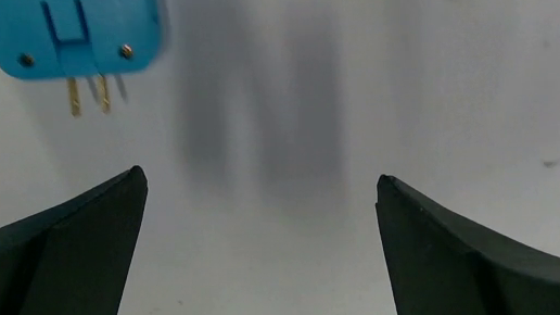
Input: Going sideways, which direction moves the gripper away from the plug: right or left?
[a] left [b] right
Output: b
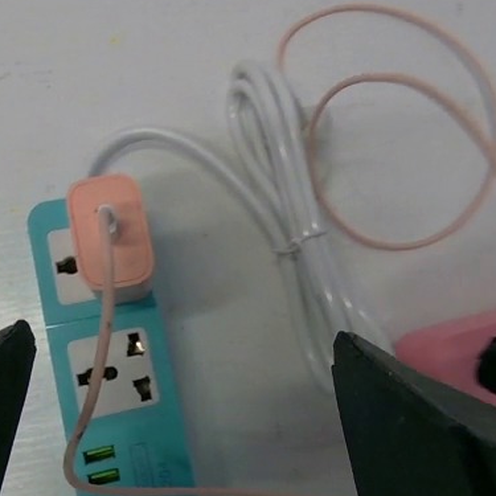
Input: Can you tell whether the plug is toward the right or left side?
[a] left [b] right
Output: a
